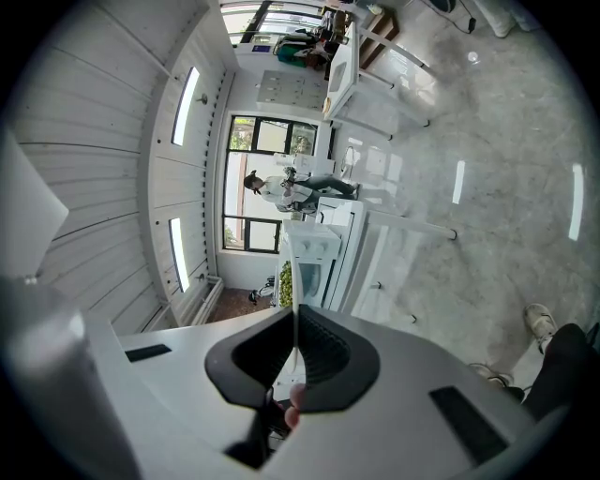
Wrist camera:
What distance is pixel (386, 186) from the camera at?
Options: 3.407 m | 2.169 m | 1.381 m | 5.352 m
1.381 m
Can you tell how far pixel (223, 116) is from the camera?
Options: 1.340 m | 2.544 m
2.544 m
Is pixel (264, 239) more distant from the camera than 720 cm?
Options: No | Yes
No
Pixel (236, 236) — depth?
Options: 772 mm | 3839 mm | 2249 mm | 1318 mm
3839 mm
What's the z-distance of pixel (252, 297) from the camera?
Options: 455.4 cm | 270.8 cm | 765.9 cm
270.8 cm
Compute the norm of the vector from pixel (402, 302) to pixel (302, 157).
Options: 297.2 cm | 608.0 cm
297.2 cm
